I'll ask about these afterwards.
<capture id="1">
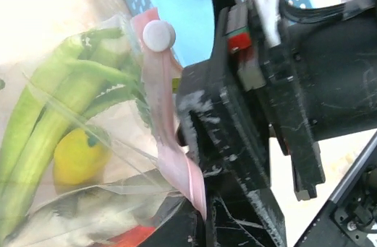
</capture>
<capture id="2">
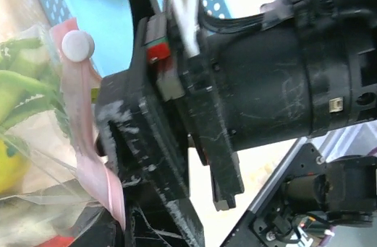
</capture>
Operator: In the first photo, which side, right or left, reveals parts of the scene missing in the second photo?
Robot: Left.
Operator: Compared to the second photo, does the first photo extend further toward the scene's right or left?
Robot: Left.
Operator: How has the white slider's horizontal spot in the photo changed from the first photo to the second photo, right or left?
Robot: Left.
